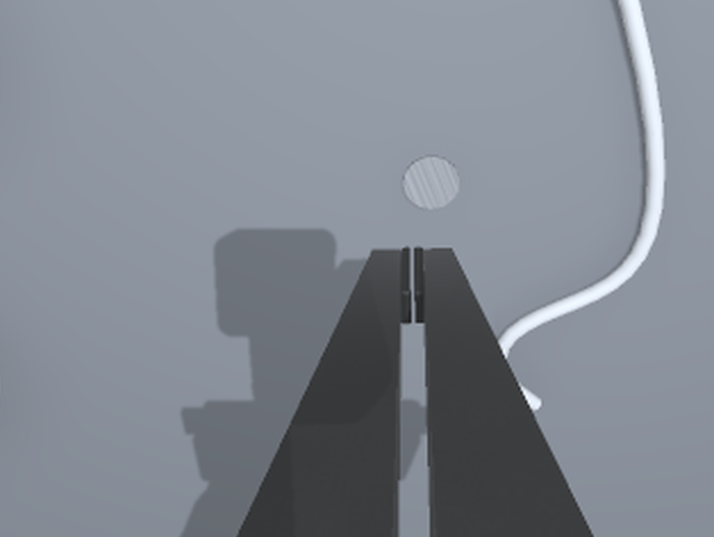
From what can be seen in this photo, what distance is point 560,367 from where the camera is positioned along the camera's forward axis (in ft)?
0.897

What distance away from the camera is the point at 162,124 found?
0.750ft

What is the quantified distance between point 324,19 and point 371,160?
0.054 metres

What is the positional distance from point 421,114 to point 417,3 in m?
0.039

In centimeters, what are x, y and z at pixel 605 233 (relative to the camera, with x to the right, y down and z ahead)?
(10.0, -1.4, 23.7)

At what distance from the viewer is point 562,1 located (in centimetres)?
19.4

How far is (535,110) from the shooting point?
214mm

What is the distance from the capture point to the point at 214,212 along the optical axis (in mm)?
246

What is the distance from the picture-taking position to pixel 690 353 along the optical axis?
0.265 metres

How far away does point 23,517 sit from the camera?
34.9 centimetres

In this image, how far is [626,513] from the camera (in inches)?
12.55

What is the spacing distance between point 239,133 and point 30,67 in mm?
76

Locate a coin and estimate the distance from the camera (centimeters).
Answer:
(430,183), 23.0 centimeters

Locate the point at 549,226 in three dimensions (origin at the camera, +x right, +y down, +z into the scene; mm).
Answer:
(77, -17, 238)
